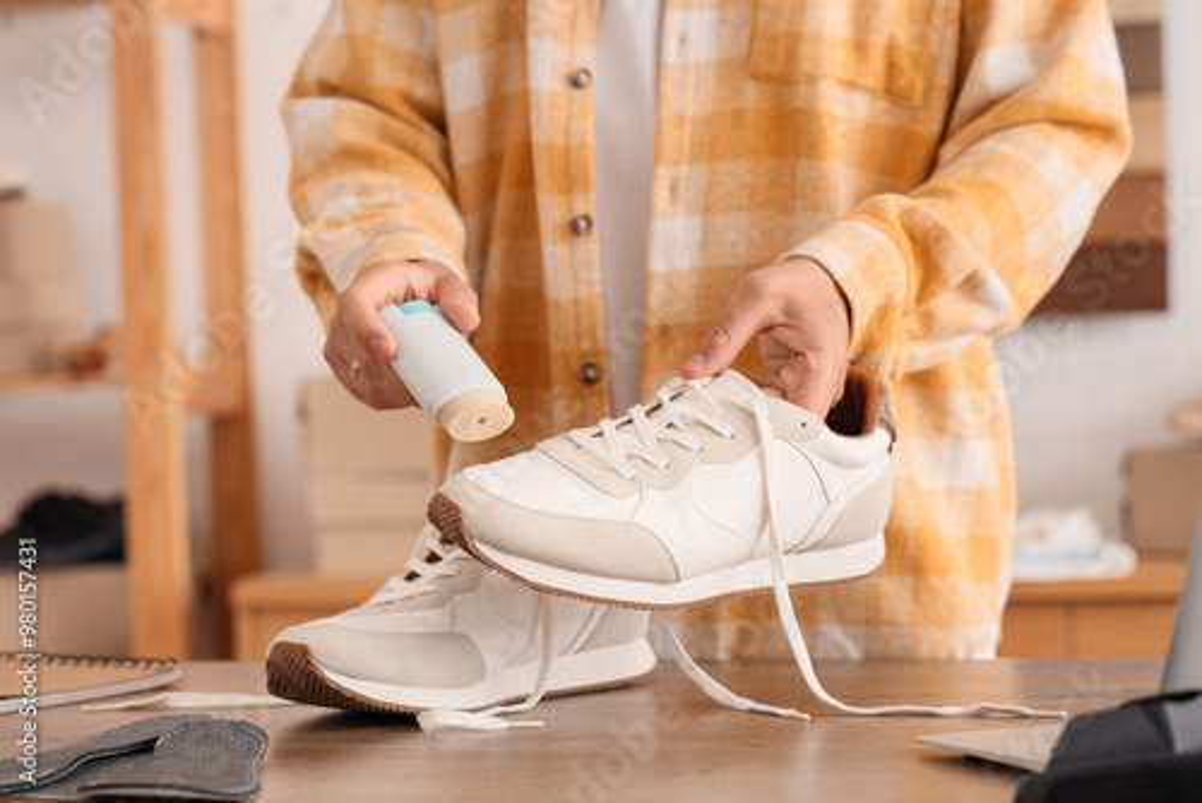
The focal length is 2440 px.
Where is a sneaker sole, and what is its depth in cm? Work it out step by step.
Pixel: (664, 595)
Edge pixels: (433, 522), (871, 570)
Apparent span = sqrt((871 - 433)^2 + (570 - 522)^2) = 441 px
True span: about 27.8 cm
Distance = focal length * true span / apparent span = 2440 * 27.8 / 441 = 153.8 cm
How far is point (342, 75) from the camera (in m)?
2.089
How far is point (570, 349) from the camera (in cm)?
199.3
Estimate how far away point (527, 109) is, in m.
2.000
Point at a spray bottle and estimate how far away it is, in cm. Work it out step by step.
Pixel: (445, 373)
Edge pixels: (393, 306), (494, 436)
Apparent span = sqrt((494 - 393)^2 + (436 - 306)^2) = 165 px
True span: about 10.6 cm
Distance = focal length * true span / apparent span = 2440 * 10.6 / 165 = 156.8 cm
